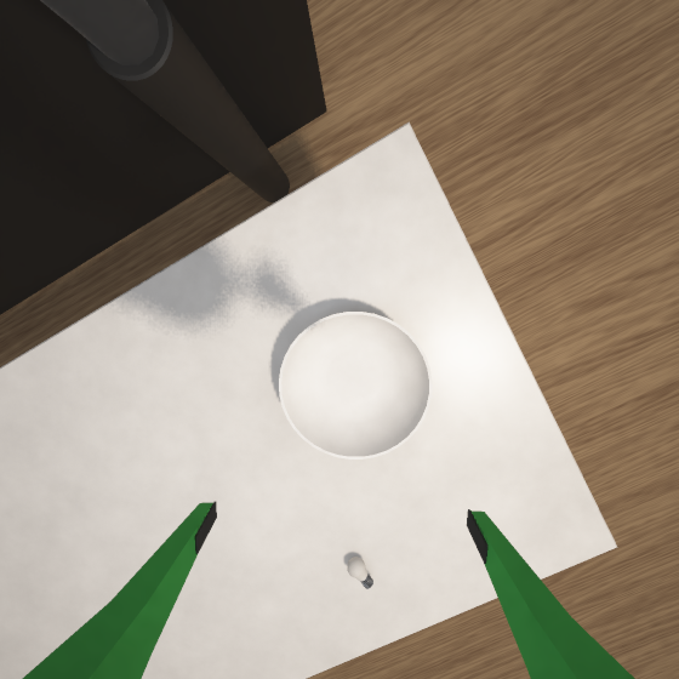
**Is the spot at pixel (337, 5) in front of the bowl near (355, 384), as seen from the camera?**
No

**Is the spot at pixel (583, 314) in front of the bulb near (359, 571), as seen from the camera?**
No

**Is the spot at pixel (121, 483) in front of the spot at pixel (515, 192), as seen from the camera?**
Yes

